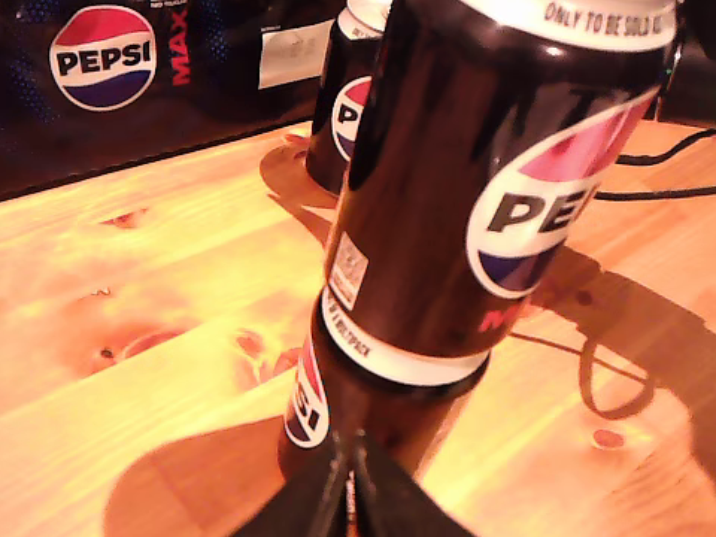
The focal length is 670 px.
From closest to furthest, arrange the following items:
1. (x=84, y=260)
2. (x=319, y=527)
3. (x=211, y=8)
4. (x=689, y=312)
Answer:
1. (x=319, y=527)
2. (x=84, y=260)
3. (x=211, y=8)
4. (x=689, y=312)

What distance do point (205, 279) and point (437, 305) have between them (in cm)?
20.9

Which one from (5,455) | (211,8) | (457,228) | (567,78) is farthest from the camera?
(211,8)

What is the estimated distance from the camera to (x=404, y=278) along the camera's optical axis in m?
0.18

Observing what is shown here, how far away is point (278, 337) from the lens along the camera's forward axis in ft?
1.14

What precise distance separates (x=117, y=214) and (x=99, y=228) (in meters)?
0.02

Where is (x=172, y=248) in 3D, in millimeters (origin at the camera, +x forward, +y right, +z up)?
(377, -105, 11)

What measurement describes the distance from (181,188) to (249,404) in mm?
163

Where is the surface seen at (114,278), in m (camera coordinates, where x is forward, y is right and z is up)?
(0.352, -0.129, -0.005)

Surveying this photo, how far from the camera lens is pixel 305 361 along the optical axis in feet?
0.80

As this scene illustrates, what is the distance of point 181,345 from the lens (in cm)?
33.0

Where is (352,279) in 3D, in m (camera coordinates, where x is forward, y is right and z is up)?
(0.195, -0.002, -0.003)

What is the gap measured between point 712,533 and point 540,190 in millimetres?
251

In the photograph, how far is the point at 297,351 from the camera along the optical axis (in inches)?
13.55

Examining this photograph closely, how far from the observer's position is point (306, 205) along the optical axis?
430 millimetres

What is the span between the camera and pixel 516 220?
163 mm

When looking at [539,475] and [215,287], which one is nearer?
[539,475]

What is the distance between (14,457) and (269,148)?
26.4 centimetres

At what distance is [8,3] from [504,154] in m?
0.28

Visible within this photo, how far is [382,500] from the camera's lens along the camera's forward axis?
0.10 meters

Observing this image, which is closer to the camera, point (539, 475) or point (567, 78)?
point (567, 78)

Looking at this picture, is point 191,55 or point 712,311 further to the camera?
point 712,311

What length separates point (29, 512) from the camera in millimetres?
257
